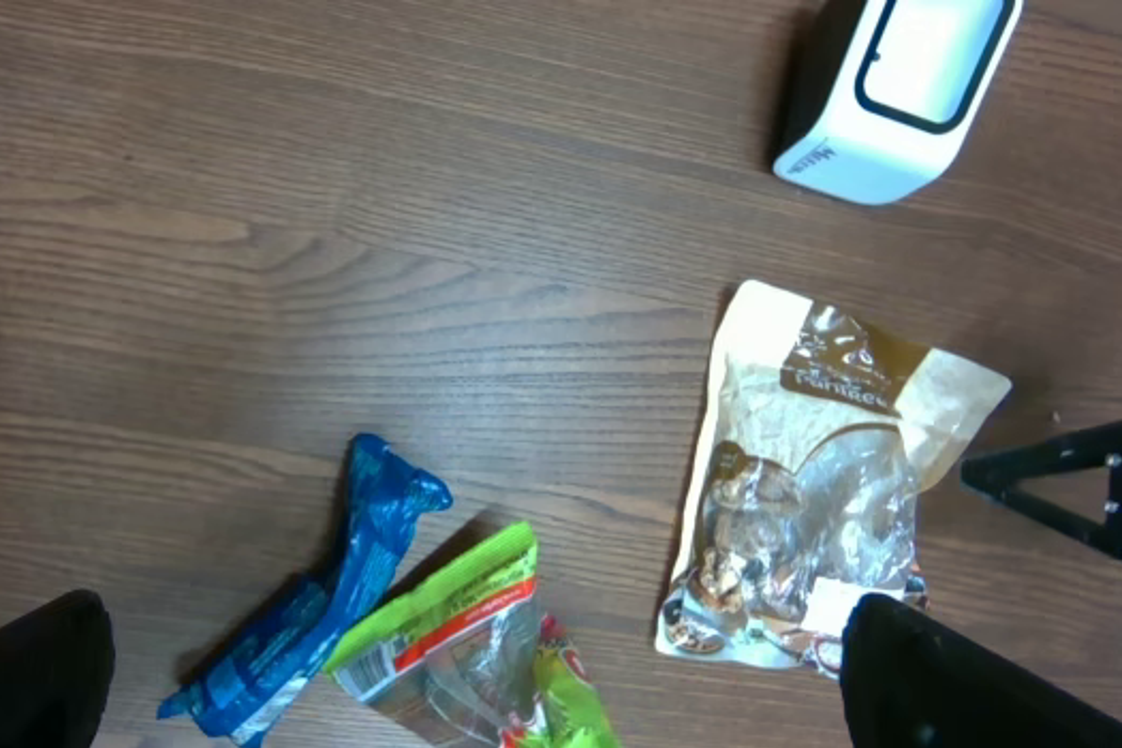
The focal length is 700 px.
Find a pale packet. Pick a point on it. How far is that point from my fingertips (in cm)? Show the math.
Where the fingertips would meet: at (460, 633), depth ~ 9.5 cm
Pale packet: at (845, 409), depth ~ 45.1 cm
Ahead = object depth - fingertip depth = 45.1 - 9.5 = 35.6 cm
Right of the fingertips ~ 24.7 cm
Down from the fingertips ~ -2.0 cm
Total distance = sqrt(ahead**2 + right**2 + down**2) = sqrt(35.6**2 + 24.7**2 + (-2.0)**2) = 43.4 cm
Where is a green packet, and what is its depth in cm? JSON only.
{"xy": [456, 661], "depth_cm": 34.6}
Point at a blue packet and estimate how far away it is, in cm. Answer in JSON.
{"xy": [242, 691], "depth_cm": 34.3}
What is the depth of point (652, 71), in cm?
43.4
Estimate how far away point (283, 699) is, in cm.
34.9
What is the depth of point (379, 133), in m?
0.403
